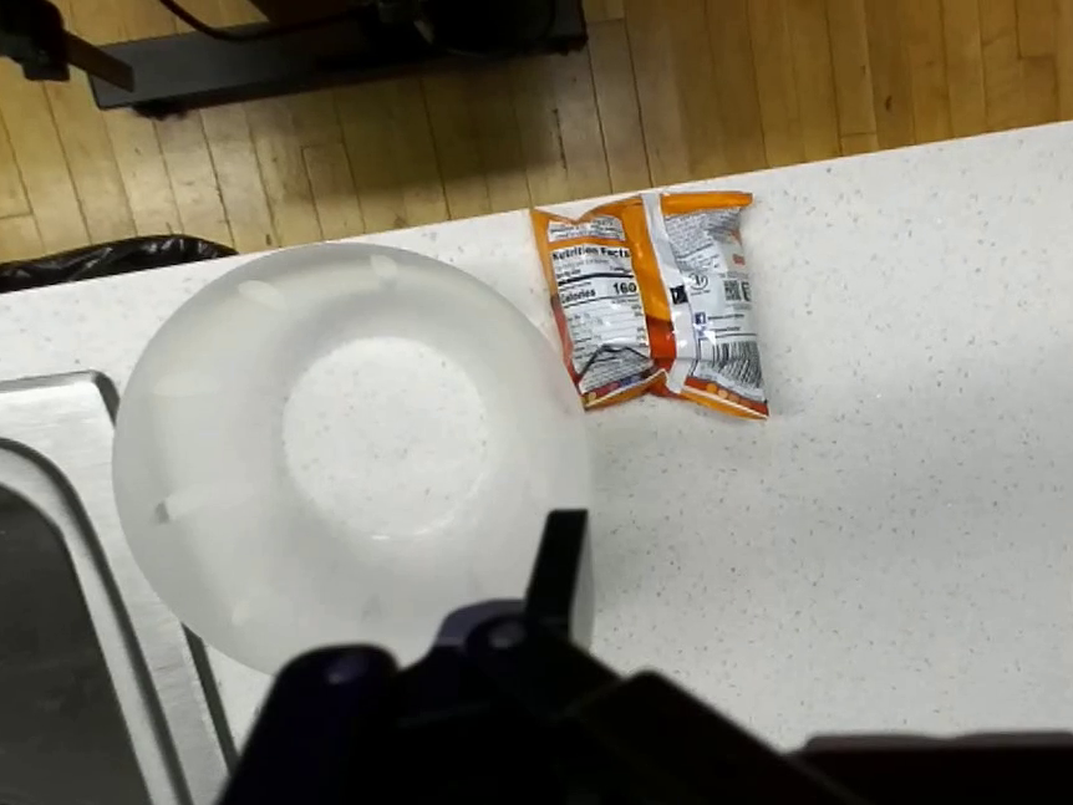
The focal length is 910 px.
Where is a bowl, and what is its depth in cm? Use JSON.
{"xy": [352, 437], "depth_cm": 47.2}
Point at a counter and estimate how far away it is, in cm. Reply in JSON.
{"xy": [982, 411], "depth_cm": 53.3}
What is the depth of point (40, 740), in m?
0.574
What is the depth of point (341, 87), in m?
1.200
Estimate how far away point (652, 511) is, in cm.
51.5
